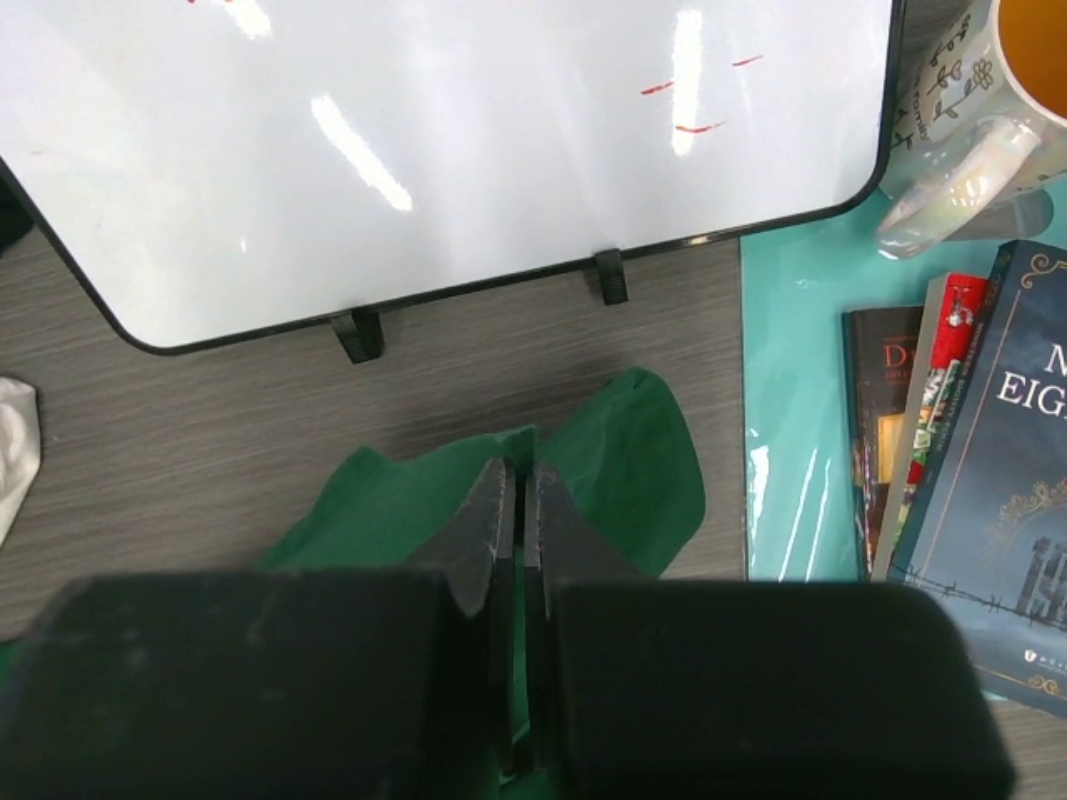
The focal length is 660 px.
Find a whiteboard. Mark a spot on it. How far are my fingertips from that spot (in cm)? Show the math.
Where the fingertips would meet: pixel (523, 478), depth ~ 14.9 cm
Whiteboard: pixel (242, 165), depth ~ 30.9 cm
Ahead = object depth - fingertip depth = 30.9 - 14.9 = 16.0 cm
Right of the fingertips ~ -13.7 cm
Down from the fingertips ~ -12.9 cm
Distance = sqrt(ahead**2 + right**2 + down**2) = sqrt(16.0**2 + (-13.7)**2 + (-12.9)**2) = 24.7 cm
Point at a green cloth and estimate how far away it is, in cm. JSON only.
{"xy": [624, 457], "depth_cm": 29.7}
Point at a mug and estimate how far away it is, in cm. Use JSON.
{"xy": [979, 117], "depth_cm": 26.0}
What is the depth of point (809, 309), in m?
0.361
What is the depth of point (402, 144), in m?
0.305
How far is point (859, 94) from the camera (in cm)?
29.6
